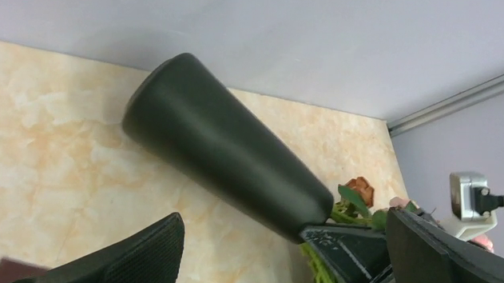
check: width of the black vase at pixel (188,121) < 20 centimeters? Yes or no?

yes

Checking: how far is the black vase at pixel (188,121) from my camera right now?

~29.9 centimeters

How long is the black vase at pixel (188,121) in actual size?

~20.0 centimeters

